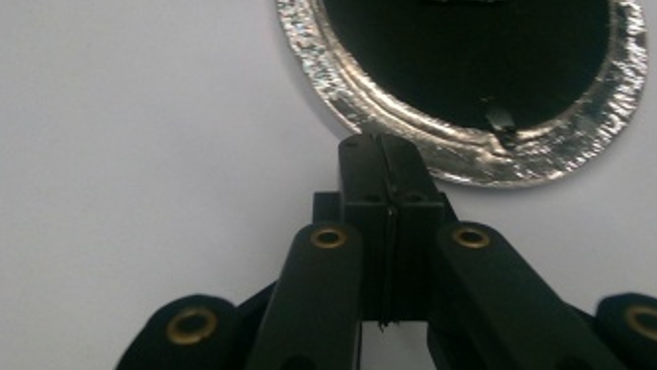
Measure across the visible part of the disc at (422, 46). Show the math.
Actual size: about 12.0 cm
Endpoints: (290, 46), (646, 46)
Size in the image = 646 - 290 = 356 px
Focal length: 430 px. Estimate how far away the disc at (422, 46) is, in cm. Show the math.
Depth = focal length * actual size / size in the image = 430 * 12.0 / 356 = 14.5 cm
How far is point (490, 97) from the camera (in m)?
0.128
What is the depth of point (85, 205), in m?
0.111
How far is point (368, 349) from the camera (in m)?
0.095
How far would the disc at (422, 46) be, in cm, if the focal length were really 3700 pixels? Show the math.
Depth = focal length * actual size / size in the image = 3700 * 12.0 / 356 = 124.7 cm
